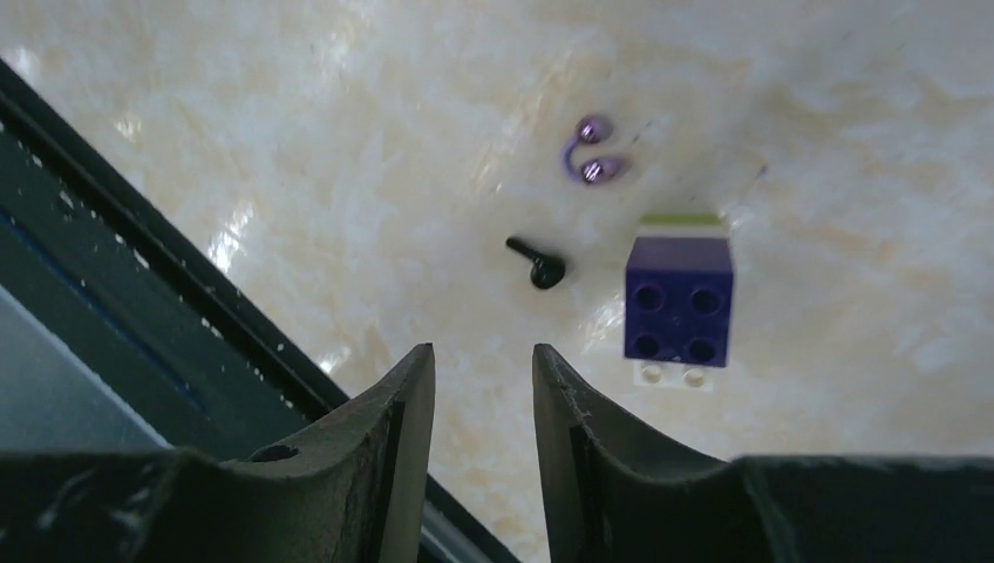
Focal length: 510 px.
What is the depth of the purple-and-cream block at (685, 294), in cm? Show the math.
Physical size: about 3.0 cm
Opposite edges: (625, 293), (731, 295)
Apparent size = sqrt((731 - 625)^2 + (295 - 293)^2) = 106 px
Depth = focal length * physical size / apparent size = 510 * 3.0 / 106 = 14.4 cm
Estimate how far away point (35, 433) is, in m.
0.421
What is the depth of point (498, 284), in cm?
25.7
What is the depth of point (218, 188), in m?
0.289
